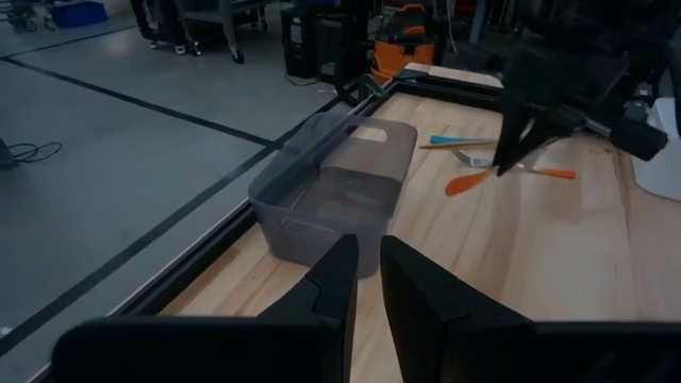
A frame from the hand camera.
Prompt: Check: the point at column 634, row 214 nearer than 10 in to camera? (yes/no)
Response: No.

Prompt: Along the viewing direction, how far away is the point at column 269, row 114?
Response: 257.2 cm.

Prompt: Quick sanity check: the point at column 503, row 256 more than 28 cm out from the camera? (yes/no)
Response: Yes.

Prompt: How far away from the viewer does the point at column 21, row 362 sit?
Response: 116.6 cm.

